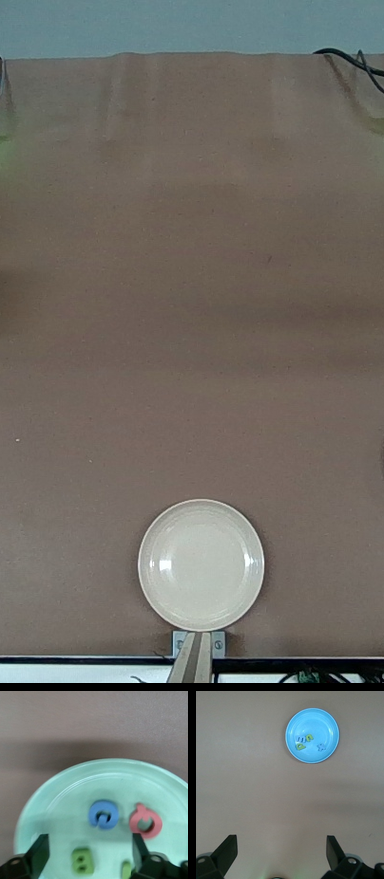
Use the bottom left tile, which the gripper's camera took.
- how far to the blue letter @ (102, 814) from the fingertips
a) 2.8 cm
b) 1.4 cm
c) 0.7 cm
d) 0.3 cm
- a)
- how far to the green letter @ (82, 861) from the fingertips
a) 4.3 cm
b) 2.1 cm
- a)
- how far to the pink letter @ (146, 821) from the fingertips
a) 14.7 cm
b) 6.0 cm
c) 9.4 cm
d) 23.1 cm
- b)
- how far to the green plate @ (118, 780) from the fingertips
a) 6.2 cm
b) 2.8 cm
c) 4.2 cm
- a)
